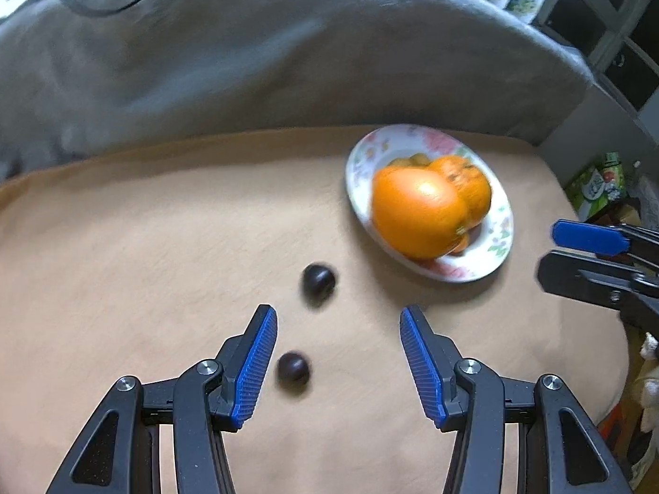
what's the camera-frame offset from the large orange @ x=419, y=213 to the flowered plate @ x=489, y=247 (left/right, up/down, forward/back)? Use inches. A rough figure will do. Right 3 in, down 1 in, forward 3 in
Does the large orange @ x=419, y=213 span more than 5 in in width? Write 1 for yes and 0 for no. 0
